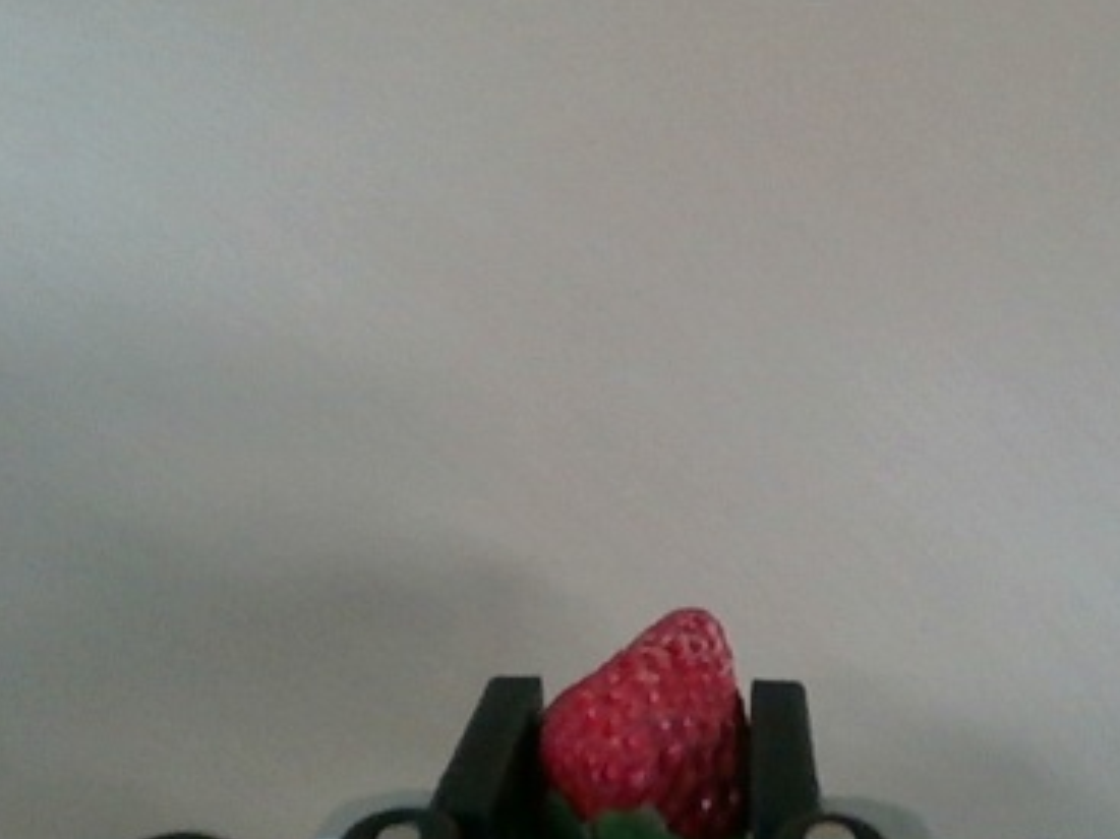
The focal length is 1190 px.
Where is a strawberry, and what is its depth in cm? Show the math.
Location: (642, 745)
Opposite edges: (541, 761), (746, 761)
Span in the image = 746 - 541 = 205 px
Actual span ≈ 2.4 cm
Depth = focal length * actual span / span in the image = 1190 * 2.4 / 205 = 13.9 cm
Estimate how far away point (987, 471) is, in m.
0.261
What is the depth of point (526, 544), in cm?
25.3
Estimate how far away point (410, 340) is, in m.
0.256
